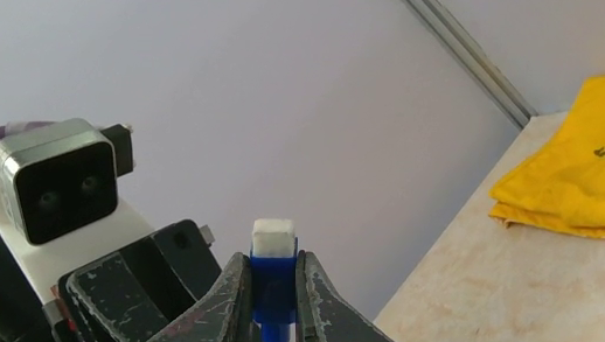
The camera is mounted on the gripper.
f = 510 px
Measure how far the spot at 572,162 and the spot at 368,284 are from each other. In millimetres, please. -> 347 mm.
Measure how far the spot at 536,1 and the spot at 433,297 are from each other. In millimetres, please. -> 430 mm.
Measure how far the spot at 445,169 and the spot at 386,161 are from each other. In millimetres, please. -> 110 mm.
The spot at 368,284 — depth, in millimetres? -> 810 mm.
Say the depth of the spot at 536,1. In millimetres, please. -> 707 mm.
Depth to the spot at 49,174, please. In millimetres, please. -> 192 mm.
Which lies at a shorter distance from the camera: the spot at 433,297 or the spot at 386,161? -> The spot at 433,297.
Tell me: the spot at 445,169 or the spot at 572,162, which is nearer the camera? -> The spot at 572,162.
